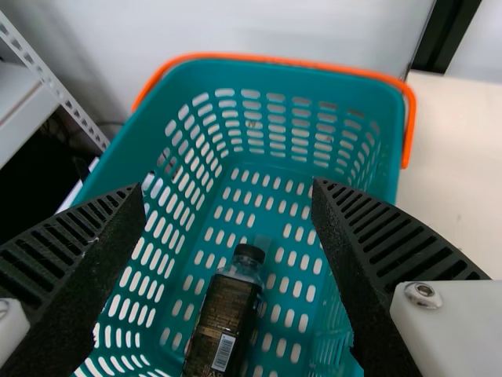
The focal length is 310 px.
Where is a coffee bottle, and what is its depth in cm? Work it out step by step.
Pixel: (223, 321)
Edges: (203, 306), (255, 324)
Size in pixels = sqrt((255 - 203)^2 + (324 - 306)^2) = 55 px
Actual size: about 6.1 cm
Depth = focal length * actual size / size in pixels = 310 * 6.1 / 55 = 34.4 cm
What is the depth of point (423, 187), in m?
0.298
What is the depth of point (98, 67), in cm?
68.7
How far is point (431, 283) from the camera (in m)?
0.071
